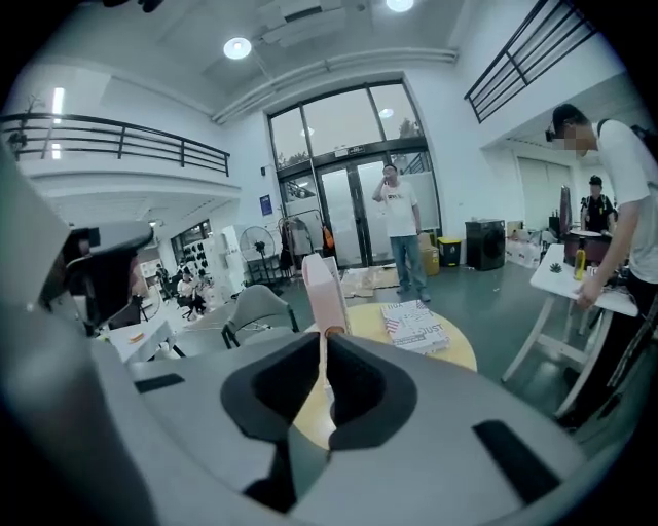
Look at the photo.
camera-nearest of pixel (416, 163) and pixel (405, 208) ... pixel (405, 208)
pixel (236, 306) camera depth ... 3.5 ft
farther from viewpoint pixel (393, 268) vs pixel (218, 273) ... pixel (218, 273)
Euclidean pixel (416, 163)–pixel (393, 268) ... 7.6 ft
